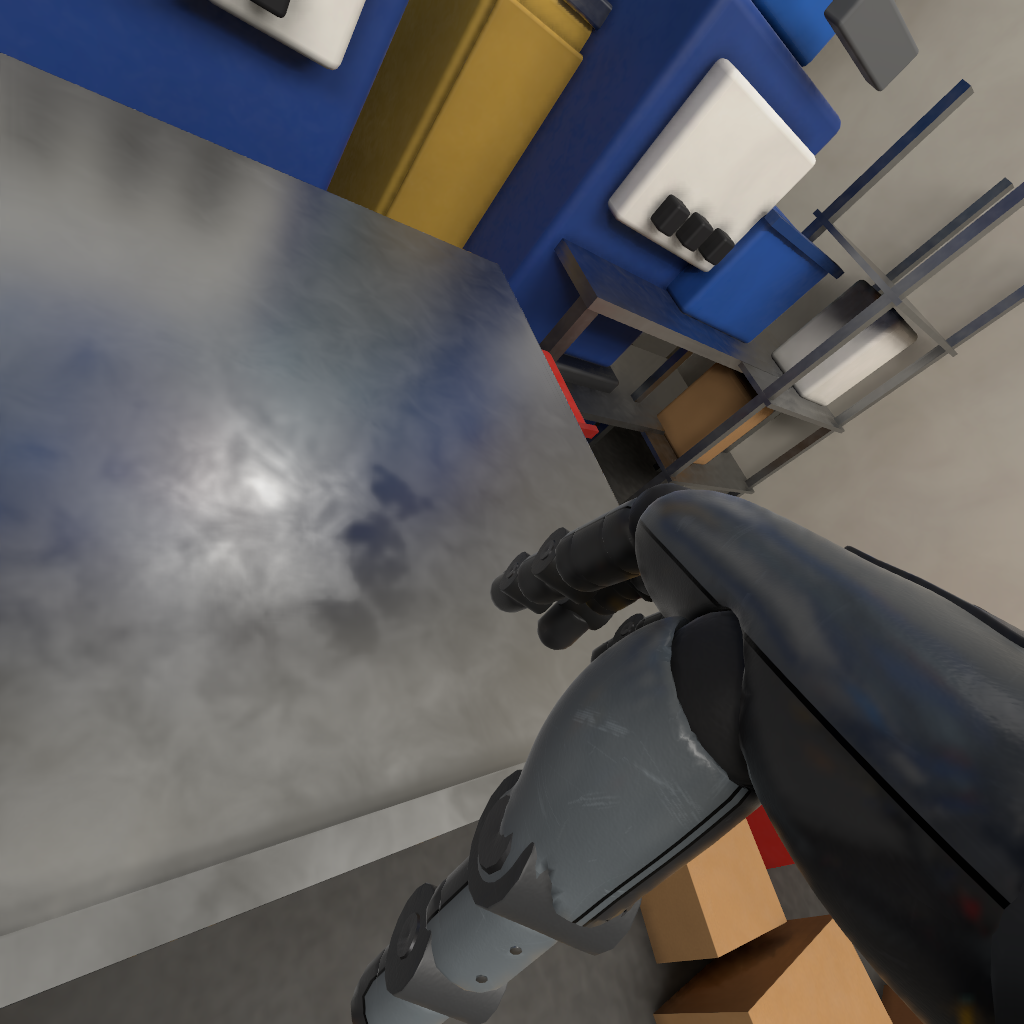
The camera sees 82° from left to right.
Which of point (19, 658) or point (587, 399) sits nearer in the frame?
point (19, 658)

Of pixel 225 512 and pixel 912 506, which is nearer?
pixel 225 512

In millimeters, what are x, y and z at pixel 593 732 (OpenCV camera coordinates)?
(12, 33, 86)

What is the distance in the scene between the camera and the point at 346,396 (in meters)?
0.703

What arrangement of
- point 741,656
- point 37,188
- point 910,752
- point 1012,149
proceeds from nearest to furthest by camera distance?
point 910,752 → point 741,656 → point 37,188 → point 1012,149

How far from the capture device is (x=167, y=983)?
949 millimetres

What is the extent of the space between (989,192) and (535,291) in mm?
1710

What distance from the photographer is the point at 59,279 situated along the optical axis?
55.8 cm

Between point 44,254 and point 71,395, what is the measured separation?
0.178 m

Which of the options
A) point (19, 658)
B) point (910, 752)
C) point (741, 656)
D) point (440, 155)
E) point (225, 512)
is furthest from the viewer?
point (440, 155)

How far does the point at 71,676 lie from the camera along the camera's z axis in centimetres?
39.1

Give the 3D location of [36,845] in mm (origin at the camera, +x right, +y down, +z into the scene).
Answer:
(-275, 193, 337)

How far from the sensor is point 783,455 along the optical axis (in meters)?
2.567

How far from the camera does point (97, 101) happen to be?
736 mm

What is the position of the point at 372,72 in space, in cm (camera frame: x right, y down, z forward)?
(-25.2, -79.3, 105.3)

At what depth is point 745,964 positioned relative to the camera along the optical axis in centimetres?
147.1

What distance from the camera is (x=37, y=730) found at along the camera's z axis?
0.366m

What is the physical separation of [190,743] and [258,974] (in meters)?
0.916

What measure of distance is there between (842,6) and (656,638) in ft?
5.633

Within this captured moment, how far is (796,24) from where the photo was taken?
1.447 metres

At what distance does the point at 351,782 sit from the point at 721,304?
1920 millimetres

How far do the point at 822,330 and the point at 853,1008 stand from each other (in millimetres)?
2070
